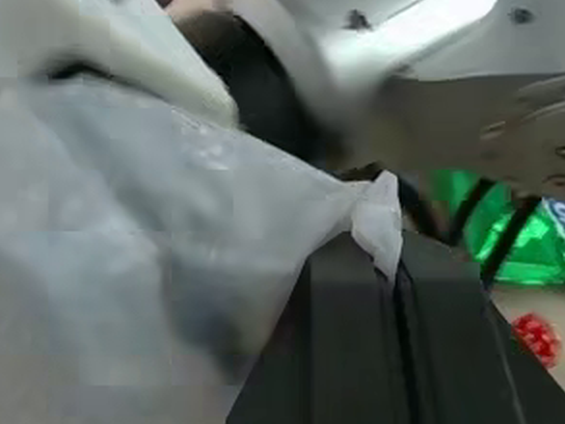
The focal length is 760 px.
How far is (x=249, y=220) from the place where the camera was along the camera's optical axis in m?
0.093

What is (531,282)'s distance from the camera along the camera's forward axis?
384 millimetres

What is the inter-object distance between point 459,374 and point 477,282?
1.5 centimetres

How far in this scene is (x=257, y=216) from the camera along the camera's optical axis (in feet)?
0.307

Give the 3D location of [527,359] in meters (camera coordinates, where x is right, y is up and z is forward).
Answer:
(0.022, -0.013, 0.070)

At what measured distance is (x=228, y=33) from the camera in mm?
168

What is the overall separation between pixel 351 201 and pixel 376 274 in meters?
0.013

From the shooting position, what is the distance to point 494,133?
0.177 meters

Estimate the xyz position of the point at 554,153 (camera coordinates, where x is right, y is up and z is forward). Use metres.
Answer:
(0.064, 0.014, 0.181)

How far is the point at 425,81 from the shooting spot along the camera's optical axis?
0.164 metres

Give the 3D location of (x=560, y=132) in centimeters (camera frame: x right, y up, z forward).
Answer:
(6.3, 1.8, 17.4)

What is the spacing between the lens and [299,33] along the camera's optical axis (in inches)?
6.25

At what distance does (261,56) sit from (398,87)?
0.030 m

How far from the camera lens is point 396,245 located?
85mm

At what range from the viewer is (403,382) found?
0.068 m

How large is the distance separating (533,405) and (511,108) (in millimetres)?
116
